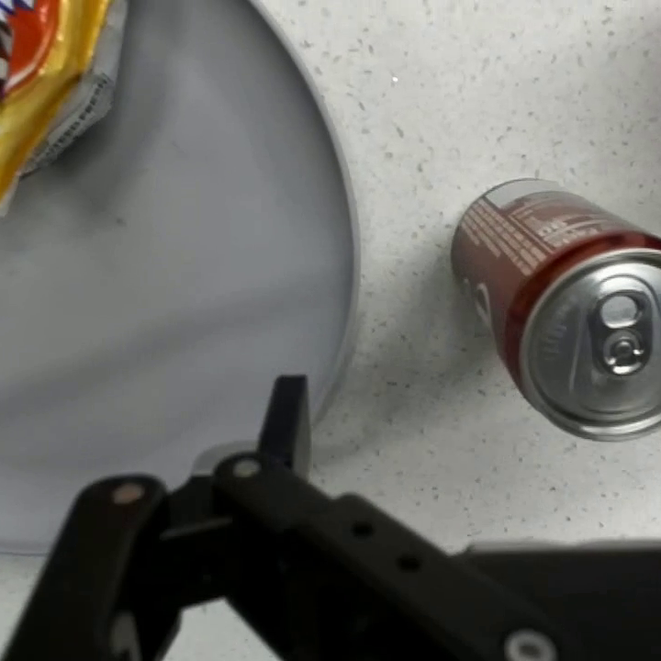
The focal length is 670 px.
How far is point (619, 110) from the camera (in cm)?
25.2
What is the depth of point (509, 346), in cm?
17.8
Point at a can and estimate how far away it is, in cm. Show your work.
Pixel: (599, 308)
Edge pixels: (509, 370), (649, 233)
Span in the image = √((649 - 509)² + (370 - 233)²) = 196 px
Actual span ≈ 4.9 cm
Depth = focal length × actual span / span in the image = 670 × 4.9 / 196 = 16.8 cm
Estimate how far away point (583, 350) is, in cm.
17.3
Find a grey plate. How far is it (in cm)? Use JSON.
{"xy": [28, 352], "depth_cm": 27.3}
